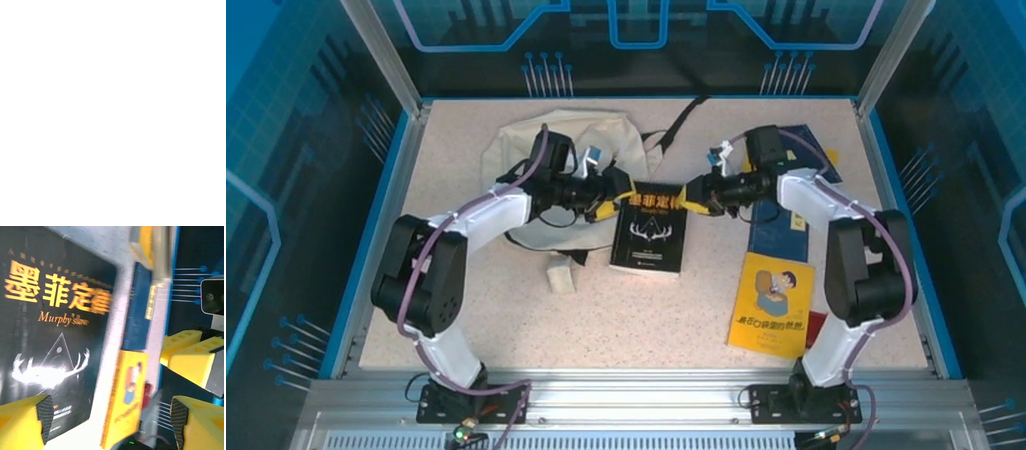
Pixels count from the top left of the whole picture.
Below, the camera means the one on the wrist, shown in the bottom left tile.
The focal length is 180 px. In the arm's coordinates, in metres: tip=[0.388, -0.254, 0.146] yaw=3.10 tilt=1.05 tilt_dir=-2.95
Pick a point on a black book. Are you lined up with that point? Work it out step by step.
Black book: pixel (43, 333)
Where the gripper would land if lowered straight down: (6, 365)
Error right in the picture ≈ 0.034 m
Error up in the picture ≈ 0.019 m
Picture right, in the arm's axes = (cos(yaw), sin(yaw)) = (cos(3.10), sin(3.10)) = (-0.999, 0.042)
Picture up, in the arm's axes = (-sin(yaw), cos(yaw)) = (-0.042, -0.999)
Move = error right × picture right + error up × picture up = 0.034 × (-0.999, 0.042) + 0.019 × (-0.042, -0.999) = (-0.035, -0.018) m
New position = tip + move = (0.388, -0.254) + (-0.035, -0.018) = (0.353, -0.272) m
Distance to move = √((-0.035)² + (-0.018)²) = 0.039 m
Lined up (within 0.02 m)? 0.039 ≥ 0.02, so no
